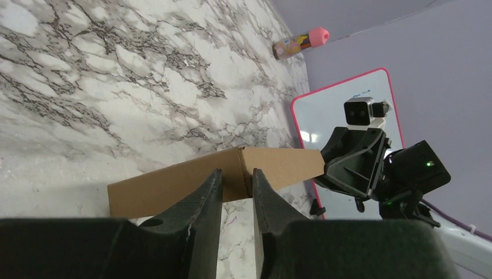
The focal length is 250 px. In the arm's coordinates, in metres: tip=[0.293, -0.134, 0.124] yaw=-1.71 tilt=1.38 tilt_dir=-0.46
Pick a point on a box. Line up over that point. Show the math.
Box: pixel (145, 194)
Spot straight below the gripper: (177, 181)
Offset right in the picture ≈ 0.000 m
Offset up in the picture ≈ -0.007 m
Picture right, in the arm's axes = (cos(yaw), sin(yaw)) = (cos(-1.71), sin(-1.71)) = (-0.139, -0.990)
Picture up, in the arm's axes = (-sin(yaw), cos(yaw)) = (0.990, -0.139)
Move = offset right · picture right + offset up · picture up = 0.000 · (-0.139, -0.990) + (-0.007) · (0.990, -0.139) = (-0.007, 0.001) m
New position = tip + move = (0.293, -0.134) + (-0.007, 0.001) = (0.286, -0.133) m
Distance to move = √((-0.007)² + 0.001²) = 0.007 m
Already lined up (within 0.02 m)? 0.007 < 0.02, so yes
